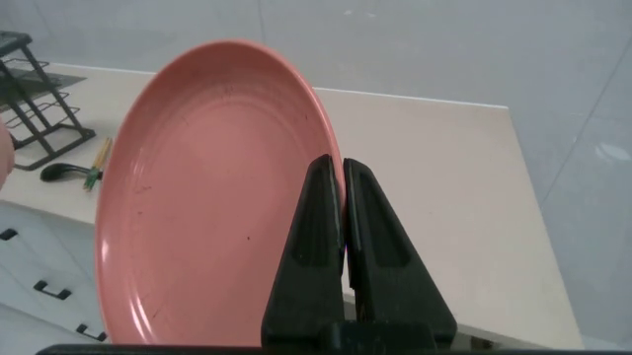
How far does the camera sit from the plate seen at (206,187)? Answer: 17.6 cm
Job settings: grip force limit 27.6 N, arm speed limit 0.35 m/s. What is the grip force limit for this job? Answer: 27.6 N
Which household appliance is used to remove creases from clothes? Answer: An iron
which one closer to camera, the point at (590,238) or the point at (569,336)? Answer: The point at (569,336)
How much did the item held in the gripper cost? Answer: Can't tell from the photo
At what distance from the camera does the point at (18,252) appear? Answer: 70.8 cm
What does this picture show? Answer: A black gripper is holding a pink plate over a light-coloured counter.
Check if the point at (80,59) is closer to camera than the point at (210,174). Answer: No
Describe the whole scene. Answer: A pink plate is held upright by a black gripper above a pale countertop. On the left of the counter are a dark metal rack, a black ladle and a utensil with some green on it, with white drawers below. The wall behind is made of glossy grey panels.
